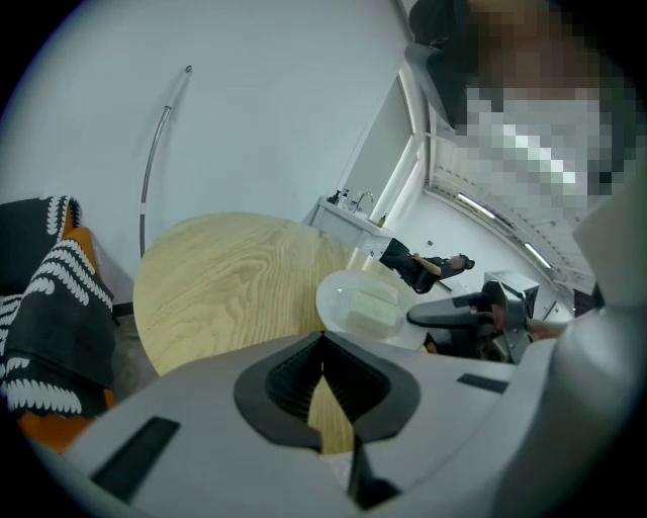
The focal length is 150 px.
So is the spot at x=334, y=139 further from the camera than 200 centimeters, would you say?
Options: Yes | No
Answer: No
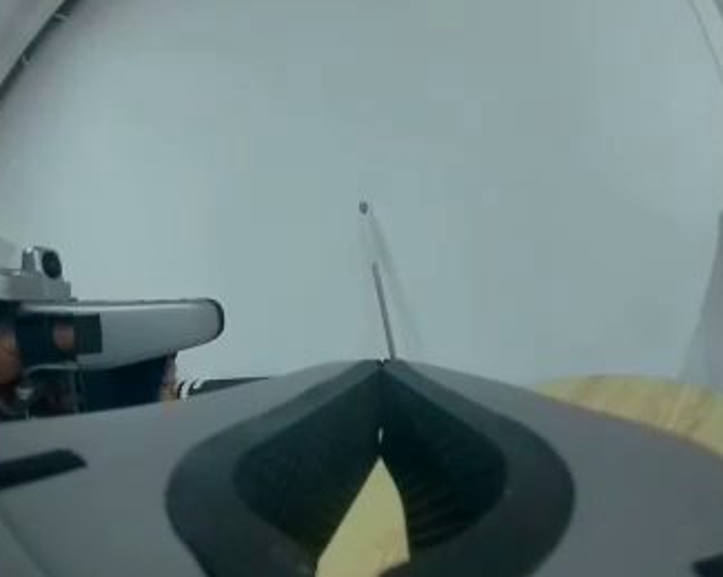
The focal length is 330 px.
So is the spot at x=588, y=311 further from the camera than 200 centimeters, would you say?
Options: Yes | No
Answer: No
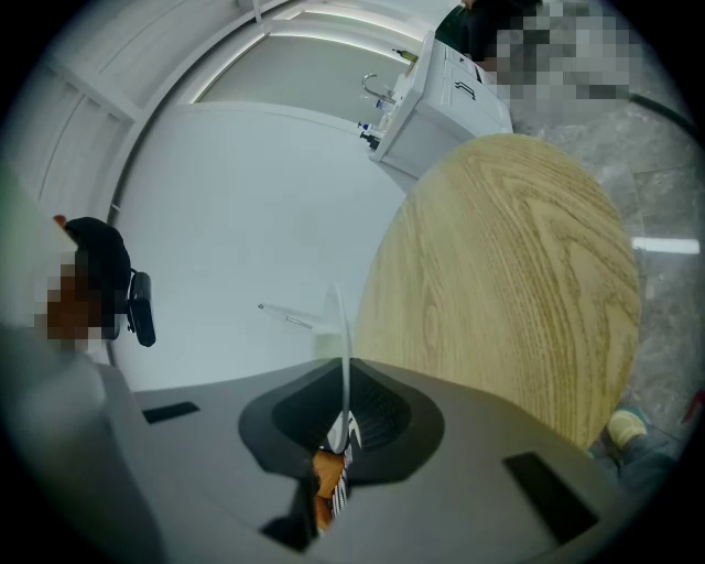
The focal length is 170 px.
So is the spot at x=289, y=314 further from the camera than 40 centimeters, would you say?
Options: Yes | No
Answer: Yes
